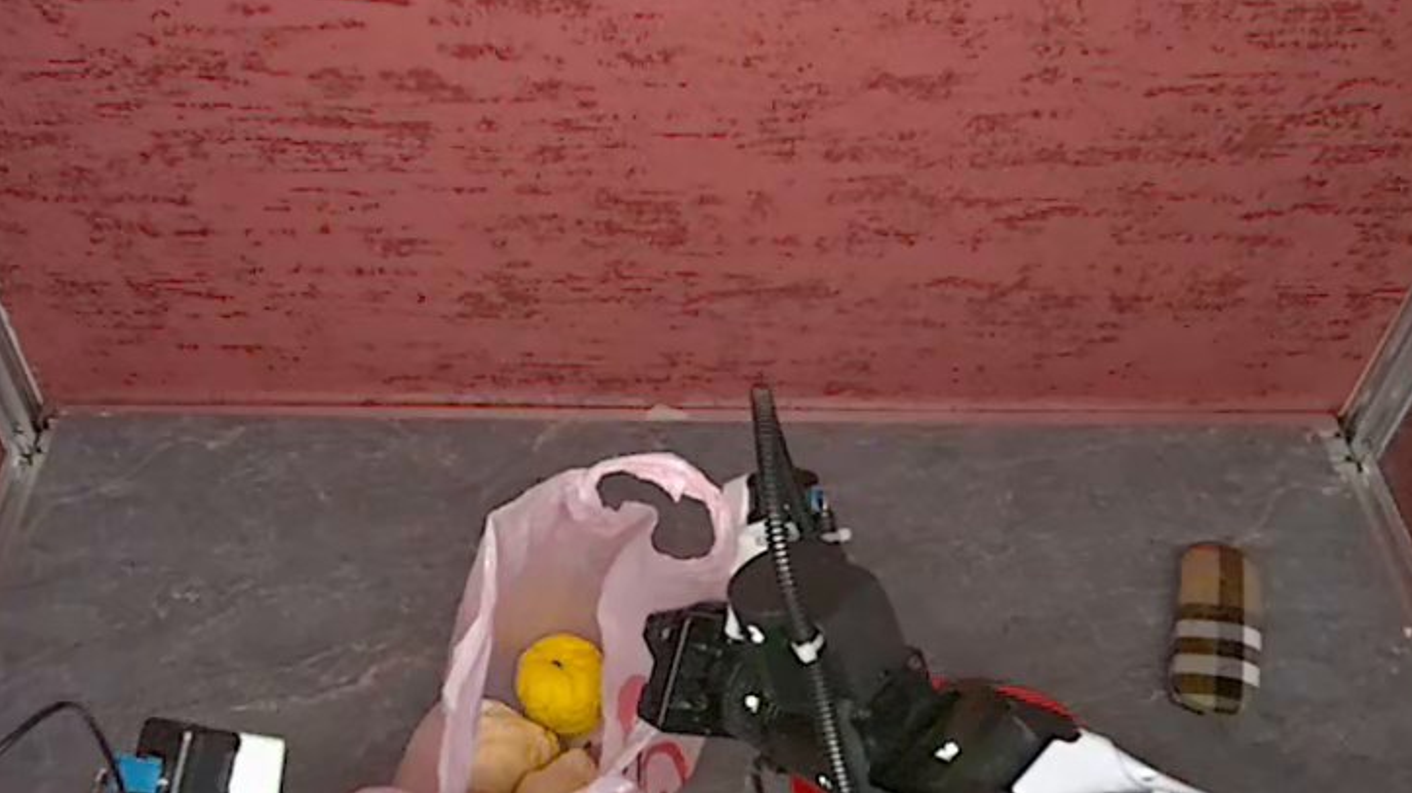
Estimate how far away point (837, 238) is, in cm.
112.4
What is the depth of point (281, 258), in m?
1.140
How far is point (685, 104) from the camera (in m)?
1.024
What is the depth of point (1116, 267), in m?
1.151
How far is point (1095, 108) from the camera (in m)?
1.032
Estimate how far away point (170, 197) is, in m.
1.099
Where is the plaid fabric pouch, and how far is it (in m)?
(1219, 636), 1.056 m
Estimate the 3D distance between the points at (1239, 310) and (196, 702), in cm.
90.0
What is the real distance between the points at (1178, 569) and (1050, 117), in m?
0.365
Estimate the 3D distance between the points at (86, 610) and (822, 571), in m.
0.703
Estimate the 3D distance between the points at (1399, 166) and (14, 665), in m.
1.123
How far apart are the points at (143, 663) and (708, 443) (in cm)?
50.2
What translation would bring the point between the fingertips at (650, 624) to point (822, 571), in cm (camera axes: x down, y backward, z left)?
-3.4, 20.1, -7.4
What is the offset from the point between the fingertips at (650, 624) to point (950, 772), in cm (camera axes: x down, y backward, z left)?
5.1, 22.8, -12.6
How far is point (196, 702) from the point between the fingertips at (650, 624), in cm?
41.1
